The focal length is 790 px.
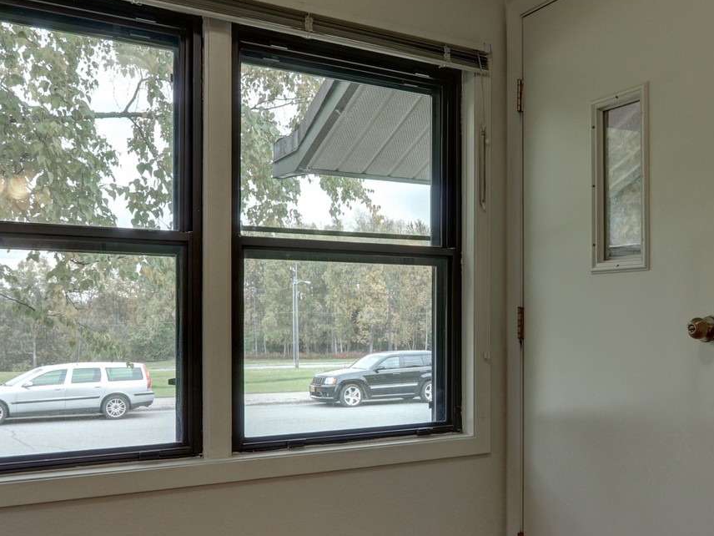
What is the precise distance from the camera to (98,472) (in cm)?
229

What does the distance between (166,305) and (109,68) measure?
692 mm

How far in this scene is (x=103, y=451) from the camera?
2.37 m

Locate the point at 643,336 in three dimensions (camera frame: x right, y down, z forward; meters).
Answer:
(0.86, 0.20, 2.25)

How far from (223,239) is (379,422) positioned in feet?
2.71

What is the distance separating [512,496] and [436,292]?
2.62ft

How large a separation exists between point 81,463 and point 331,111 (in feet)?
4.38

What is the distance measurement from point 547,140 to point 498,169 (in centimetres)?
24

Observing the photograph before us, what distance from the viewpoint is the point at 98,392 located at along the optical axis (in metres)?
2.38

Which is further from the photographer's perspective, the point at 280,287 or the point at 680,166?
the point at 280,287

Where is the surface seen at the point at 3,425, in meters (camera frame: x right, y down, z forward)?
(-0.93, 0.43, 2.29)

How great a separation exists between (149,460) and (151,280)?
1.73ft

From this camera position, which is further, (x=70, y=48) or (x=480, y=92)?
(x=480, y=92)

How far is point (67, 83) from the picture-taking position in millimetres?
2385

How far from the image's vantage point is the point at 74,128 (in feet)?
7.81

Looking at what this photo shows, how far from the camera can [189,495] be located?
93.7 inches

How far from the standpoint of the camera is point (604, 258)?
244cm

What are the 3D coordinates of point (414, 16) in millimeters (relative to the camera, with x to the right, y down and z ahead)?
(214, -861, 2791)

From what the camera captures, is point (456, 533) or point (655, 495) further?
point (456, 533)

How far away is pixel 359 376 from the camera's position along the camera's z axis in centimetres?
274

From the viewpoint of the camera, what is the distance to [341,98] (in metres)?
2.76
